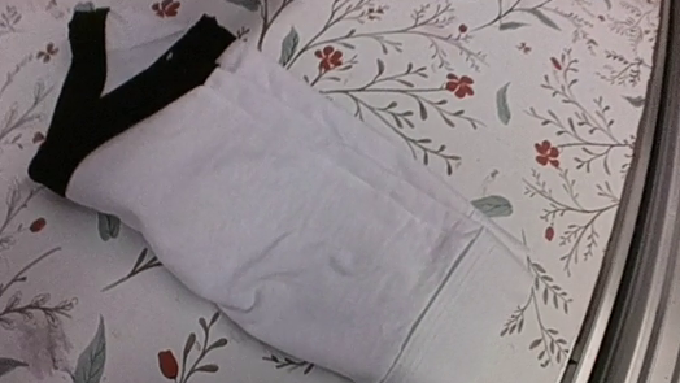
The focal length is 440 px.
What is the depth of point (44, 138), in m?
0.152
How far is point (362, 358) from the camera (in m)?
0.159
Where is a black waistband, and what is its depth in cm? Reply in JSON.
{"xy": [88, 118], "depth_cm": 14.3}
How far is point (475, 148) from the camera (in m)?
0.225
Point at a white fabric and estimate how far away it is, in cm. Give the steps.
Position in the image: (287, 213)
Edges: (240, 324), (380, 138)
Size in the image = √((380 - 240)² + (324 - 138)²) = 233 px
Real size ≈ 9.1 cm
Distance from the camera = focal length · real size / size in the image = 440 · 9.1 / 233 = 17.2 cm
